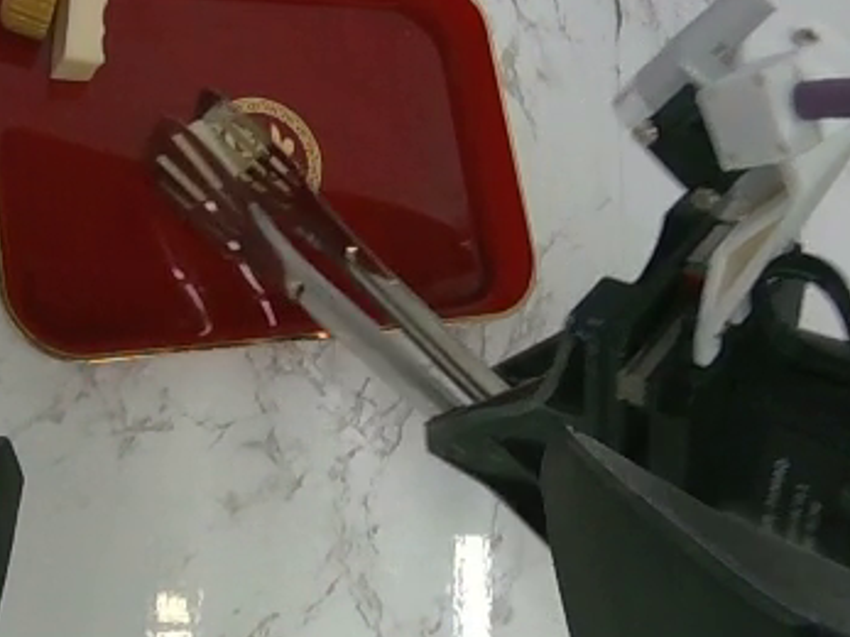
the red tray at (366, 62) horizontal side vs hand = right
